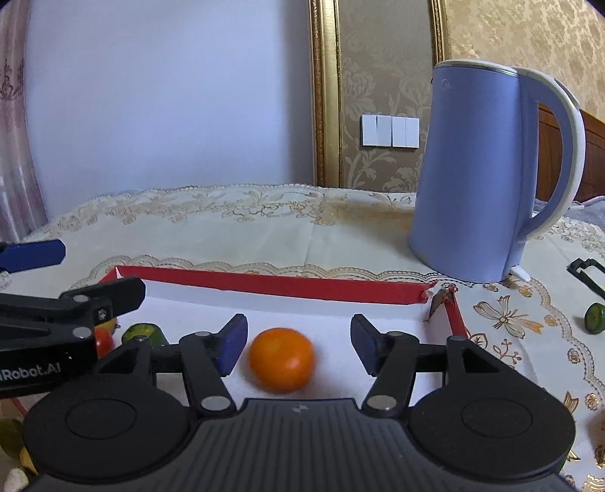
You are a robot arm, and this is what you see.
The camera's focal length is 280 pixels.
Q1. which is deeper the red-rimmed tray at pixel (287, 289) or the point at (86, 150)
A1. the point at (86, 150)

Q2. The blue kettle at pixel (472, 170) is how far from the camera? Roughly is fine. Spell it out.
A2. twenty-two centimetres

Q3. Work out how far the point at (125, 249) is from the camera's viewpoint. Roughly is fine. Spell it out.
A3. thirty-six centimetres

